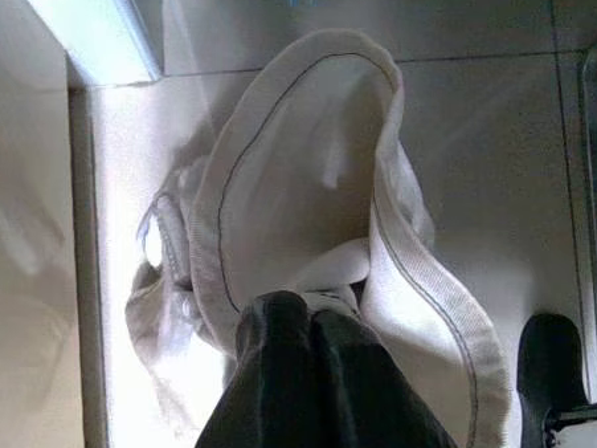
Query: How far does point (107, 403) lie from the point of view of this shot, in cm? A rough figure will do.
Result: 59 cm
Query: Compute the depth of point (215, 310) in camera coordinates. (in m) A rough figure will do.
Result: 0.14 m
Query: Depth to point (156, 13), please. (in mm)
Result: 595 mm
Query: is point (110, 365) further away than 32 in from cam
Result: no
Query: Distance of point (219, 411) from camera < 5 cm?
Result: no
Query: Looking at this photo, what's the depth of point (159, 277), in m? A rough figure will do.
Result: 0.57 m
